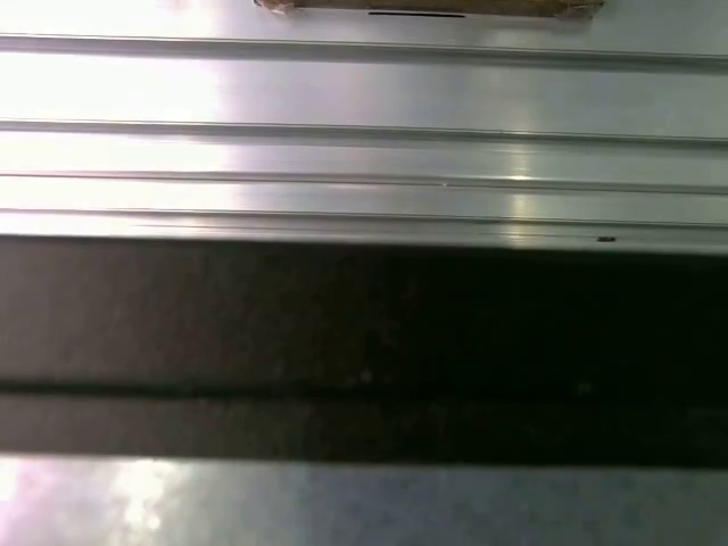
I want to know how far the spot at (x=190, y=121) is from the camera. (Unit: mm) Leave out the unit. 204
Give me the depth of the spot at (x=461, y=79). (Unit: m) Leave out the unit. 0.207
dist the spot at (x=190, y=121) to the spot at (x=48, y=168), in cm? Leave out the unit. 6.8
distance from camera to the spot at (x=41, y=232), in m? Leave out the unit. 0.202
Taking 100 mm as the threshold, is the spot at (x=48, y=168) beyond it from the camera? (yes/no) Yes
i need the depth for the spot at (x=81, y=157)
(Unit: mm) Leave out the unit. 203
